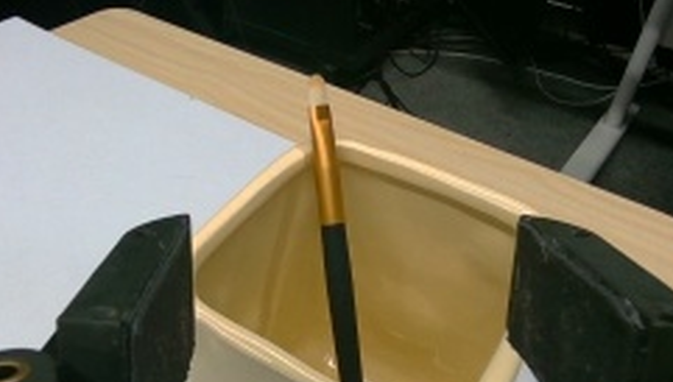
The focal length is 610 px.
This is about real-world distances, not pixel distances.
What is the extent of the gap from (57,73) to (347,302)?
0.343 meters

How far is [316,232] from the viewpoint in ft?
0.646

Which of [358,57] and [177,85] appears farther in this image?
[358,57]

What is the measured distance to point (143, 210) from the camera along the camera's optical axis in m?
0.319

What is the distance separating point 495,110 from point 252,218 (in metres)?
1.575

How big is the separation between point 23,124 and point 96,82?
6.3cm

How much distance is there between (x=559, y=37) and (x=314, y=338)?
200.1 cm

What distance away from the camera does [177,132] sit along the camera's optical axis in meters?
0.378

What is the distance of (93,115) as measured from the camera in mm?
387

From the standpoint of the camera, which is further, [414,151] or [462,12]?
[462,12]

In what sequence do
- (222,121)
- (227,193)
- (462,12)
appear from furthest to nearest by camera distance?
(462,12), (222,121), (227,193)

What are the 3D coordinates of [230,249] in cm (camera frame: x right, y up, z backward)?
(-2.9, -1.6, -16.1)

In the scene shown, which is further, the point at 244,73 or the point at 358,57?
the point at 358,57

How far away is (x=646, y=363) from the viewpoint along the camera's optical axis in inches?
2.75

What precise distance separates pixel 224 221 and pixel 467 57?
1.828 meters

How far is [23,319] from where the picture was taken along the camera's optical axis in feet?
0.845

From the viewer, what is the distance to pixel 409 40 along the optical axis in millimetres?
1877

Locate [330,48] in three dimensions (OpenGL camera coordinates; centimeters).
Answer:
(-1.8, 37.2, -161.7)

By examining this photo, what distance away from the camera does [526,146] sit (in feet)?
5.041

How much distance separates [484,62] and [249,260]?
71.04 inches

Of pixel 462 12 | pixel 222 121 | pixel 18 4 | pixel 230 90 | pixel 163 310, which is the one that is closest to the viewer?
pixel 163 310

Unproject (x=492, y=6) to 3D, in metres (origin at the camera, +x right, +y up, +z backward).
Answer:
(0.463, 0.550, -1.876)

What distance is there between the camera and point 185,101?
406mm
